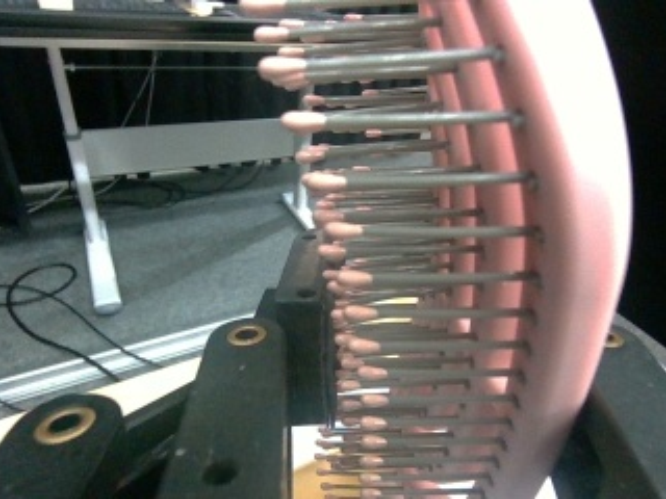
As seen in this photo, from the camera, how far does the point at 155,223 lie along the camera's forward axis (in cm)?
171.4

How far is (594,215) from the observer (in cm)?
5.0

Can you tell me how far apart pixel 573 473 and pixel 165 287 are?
4.802 ft

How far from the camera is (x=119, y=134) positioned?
143.7cm

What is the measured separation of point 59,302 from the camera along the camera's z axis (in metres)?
1.320

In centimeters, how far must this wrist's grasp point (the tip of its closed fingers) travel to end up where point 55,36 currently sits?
95.2

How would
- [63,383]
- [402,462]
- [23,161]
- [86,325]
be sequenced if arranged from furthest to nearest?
[23,161] > [86,325] > [63,383] > [402,462]

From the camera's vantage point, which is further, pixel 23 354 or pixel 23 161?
pixel 23 161

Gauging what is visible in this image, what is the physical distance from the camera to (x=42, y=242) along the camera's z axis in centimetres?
155.1

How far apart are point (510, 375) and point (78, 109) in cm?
174.8

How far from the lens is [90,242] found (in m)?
1.507

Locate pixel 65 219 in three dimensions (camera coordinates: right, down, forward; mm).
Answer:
(-962, -108, 1672)

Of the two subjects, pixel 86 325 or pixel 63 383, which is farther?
pixel 86 325

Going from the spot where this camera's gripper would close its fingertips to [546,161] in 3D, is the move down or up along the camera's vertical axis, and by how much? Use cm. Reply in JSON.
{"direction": "up", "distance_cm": 1.8}

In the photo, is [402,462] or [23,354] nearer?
[402,462]

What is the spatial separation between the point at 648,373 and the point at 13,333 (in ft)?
4.787

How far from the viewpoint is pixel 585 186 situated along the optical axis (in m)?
0.049

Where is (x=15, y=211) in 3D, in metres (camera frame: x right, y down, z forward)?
(-0.903, -0.109, 1.327)

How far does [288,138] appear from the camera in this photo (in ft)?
5.608

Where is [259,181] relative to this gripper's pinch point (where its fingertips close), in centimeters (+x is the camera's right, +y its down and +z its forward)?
(-34.7, -31.4, 196.1)

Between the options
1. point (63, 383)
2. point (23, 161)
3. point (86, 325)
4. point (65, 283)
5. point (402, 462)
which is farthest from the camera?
point (23, 161)

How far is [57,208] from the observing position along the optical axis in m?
1.725

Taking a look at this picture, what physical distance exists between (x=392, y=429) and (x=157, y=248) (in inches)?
64.01

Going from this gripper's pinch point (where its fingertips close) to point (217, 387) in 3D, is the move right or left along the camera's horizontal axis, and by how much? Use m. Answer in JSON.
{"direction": "left", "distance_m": 0.031}

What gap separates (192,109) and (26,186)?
2.169 ft

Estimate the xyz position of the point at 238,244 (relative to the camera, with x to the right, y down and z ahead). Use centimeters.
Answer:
(-33.7, -1.8, 164.4)

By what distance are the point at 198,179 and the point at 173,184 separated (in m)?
0.107
